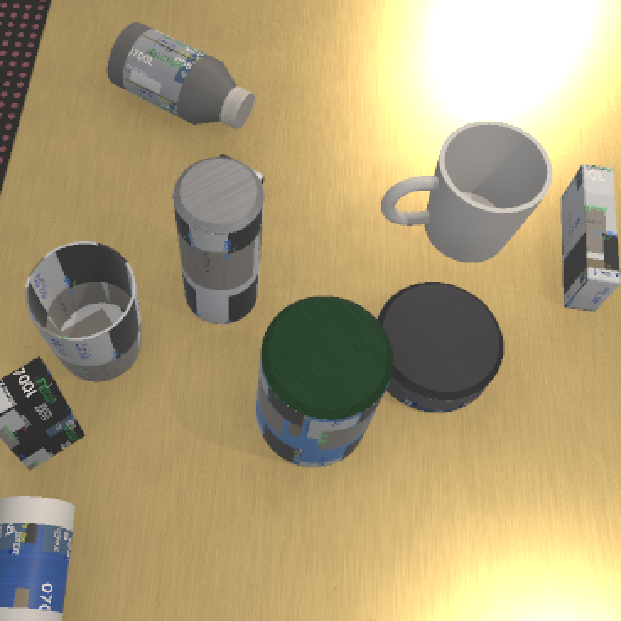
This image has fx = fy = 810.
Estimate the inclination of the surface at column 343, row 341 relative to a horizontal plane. 0°.
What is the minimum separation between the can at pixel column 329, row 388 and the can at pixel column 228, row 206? 0.046 metres.
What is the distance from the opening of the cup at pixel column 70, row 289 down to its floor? 0.078 metres.
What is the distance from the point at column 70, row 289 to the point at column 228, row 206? 0.147 metres.
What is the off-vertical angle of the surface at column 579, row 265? 1°.
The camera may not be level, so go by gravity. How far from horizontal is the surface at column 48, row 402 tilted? 90°.
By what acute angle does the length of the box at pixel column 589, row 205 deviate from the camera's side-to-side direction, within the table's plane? 83°.
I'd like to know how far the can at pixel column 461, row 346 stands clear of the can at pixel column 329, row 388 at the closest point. 0.015 metres.
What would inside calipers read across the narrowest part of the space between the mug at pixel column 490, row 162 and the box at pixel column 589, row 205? 0.036 metres.
